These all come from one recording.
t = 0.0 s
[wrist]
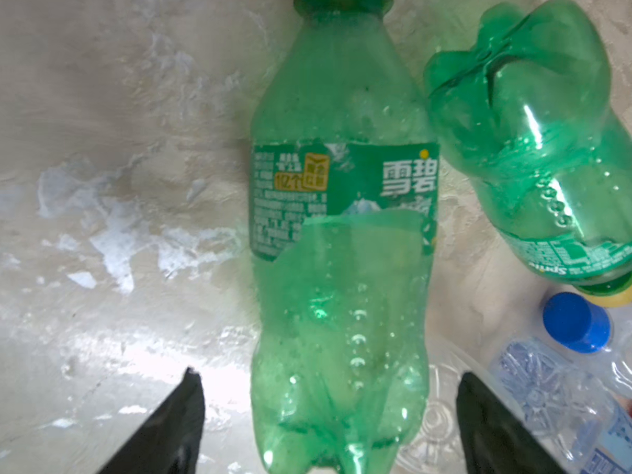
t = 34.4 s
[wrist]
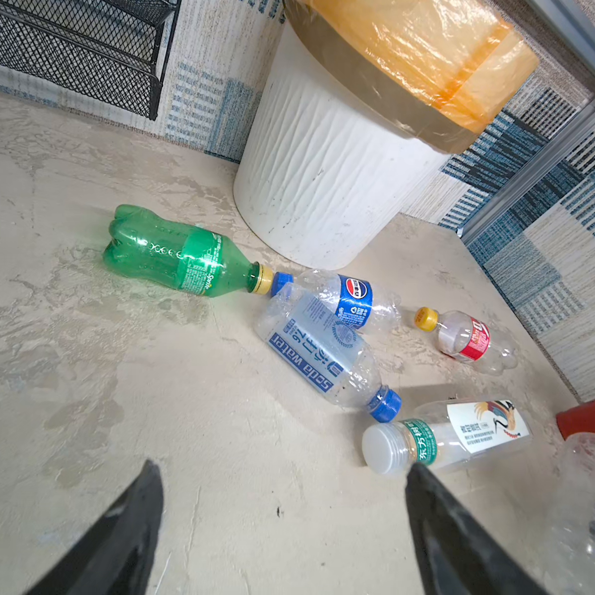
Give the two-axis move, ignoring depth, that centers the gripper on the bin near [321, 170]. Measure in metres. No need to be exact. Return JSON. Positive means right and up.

{"right_m": 0.05, "up_m": 0.03}

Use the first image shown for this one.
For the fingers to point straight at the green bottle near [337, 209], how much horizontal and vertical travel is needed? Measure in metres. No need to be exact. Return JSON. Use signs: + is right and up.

{"right_m": 0.00, "up_m": 0.04}

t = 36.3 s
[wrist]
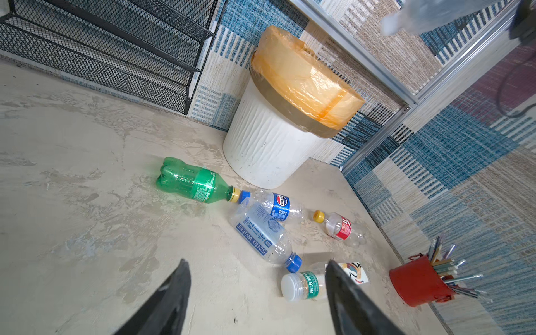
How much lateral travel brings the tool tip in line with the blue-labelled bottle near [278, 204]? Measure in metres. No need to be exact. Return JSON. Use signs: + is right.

{"right_m": 0.05}

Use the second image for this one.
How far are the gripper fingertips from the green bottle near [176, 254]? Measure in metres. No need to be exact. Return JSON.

{"result_m": 0.24}

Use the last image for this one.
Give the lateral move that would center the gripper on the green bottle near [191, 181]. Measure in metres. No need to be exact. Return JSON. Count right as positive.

{"right_m": -0.12}

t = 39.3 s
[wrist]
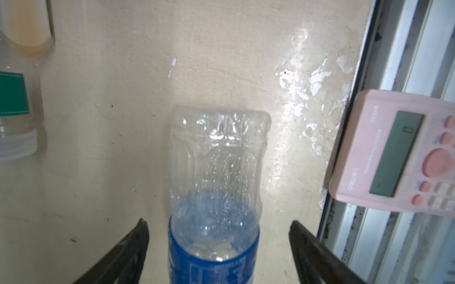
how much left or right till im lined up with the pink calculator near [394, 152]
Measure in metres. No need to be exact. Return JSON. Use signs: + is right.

{"right_m": 0.13}

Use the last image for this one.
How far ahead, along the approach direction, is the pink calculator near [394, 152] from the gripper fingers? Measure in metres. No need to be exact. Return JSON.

{"result_m": 0.04}

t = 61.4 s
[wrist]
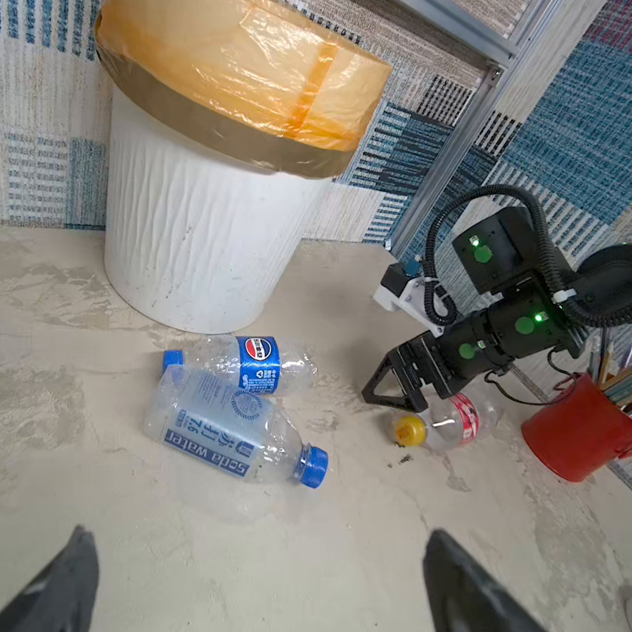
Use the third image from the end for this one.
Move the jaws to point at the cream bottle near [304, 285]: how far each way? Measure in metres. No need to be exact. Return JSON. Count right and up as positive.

{"right_m": 0.09, "up_m": -0.24}

